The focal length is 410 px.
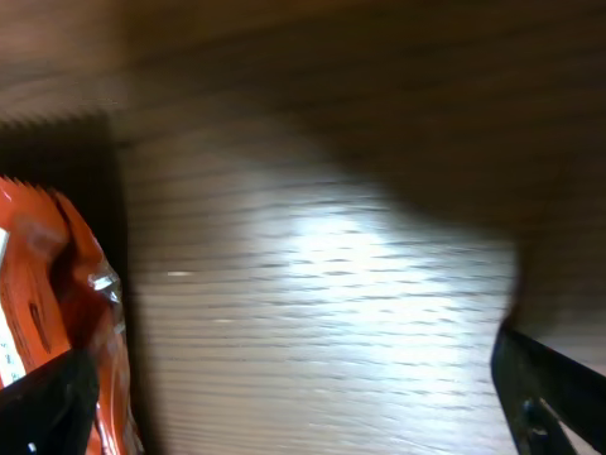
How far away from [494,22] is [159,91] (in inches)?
2.51

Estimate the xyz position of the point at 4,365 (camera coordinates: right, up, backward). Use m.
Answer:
(-0.078, -0.036, -0.103)

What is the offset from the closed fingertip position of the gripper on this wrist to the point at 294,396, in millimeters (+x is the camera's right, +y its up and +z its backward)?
(2, -14, -24)

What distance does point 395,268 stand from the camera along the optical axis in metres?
0.093

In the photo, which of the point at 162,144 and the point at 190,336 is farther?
the point at 190,336

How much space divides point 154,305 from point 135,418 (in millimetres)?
56

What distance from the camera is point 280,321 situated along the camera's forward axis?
0.107 metres

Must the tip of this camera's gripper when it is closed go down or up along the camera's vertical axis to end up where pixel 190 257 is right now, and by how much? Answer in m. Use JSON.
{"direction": "up", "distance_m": 0.027}

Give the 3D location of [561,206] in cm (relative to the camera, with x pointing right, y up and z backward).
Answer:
(4.9, 0.4, -8.0)

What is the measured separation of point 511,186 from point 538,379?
1.50 inches

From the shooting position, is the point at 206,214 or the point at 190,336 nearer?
the point at 206,214

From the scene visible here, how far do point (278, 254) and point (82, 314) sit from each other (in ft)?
0.167

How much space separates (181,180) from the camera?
9.3cm

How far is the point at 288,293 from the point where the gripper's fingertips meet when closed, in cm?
1.9

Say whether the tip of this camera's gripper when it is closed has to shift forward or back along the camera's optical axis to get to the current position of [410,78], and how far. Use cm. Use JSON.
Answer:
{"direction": "back", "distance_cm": 2.1}

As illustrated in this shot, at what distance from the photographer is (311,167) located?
0.086 meters

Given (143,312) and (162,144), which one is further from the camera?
(143,312)

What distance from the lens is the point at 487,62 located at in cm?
7.1

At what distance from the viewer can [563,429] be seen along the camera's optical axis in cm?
8.4

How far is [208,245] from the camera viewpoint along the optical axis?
0.100 m

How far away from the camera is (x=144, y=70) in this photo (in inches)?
3.26

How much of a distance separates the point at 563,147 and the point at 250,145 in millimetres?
59

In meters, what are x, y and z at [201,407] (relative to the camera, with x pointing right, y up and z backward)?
(-0.033, -0.058, -0.130)

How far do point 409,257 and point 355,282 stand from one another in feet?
0.046

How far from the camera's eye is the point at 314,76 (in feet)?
0.253
